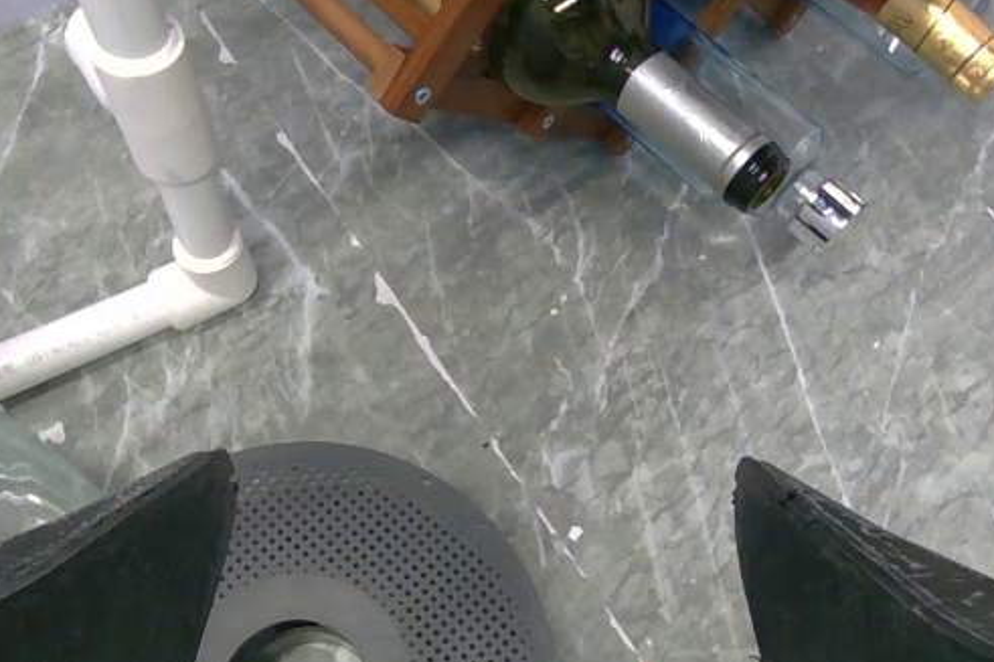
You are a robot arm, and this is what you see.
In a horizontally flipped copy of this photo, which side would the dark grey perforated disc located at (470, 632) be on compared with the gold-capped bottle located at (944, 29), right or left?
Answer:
Right.
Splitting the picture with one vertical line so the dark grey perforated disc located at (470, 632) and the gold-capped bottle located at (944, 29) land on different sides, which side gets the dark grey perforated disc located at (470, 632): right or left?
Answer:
Left.
